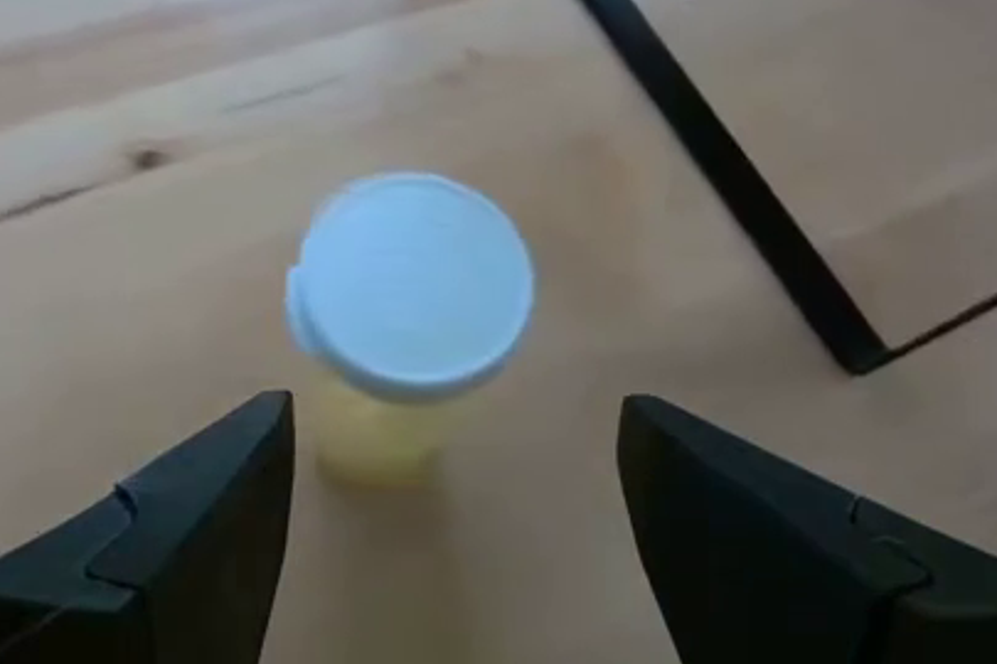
[request] What's the minimum gripper opening that fits around the white cap (centimetres)?
[reply] 2.7 centimeters
[request] Estimate depth: the white cap. (in centimetres)
[reply] 9.0 centimeters
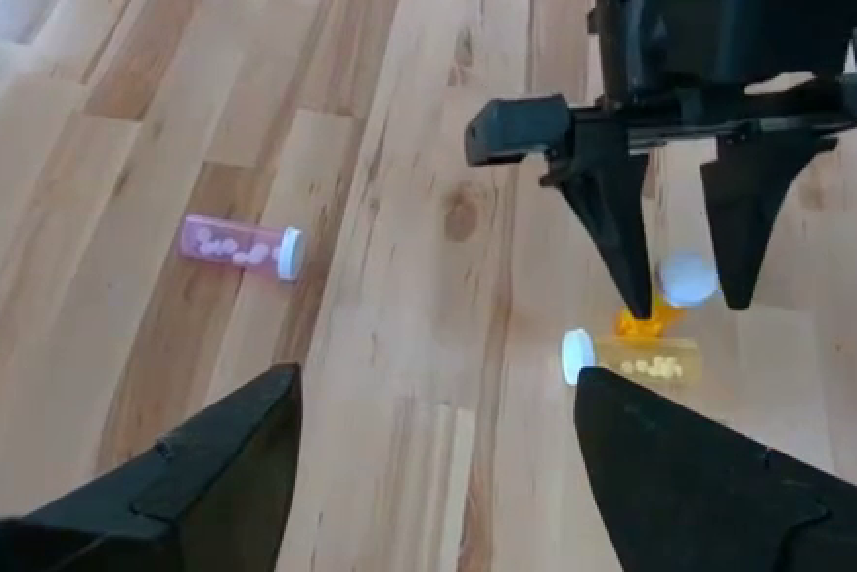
[request] Estimate depth: the white cap at 687,271. (in centimetres)
[reply] 28.3 centimeters
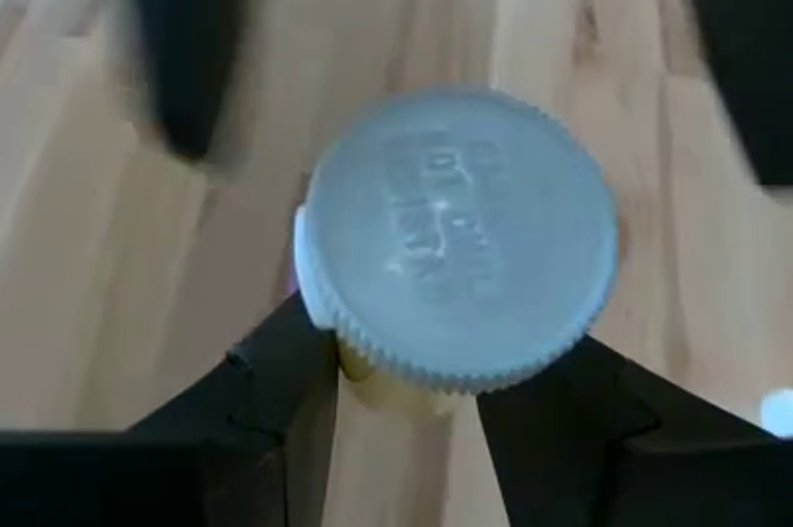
[request] Estimate depth: the white cap at 459,225. (in centimetres)
[reply] 7.1 centimeters
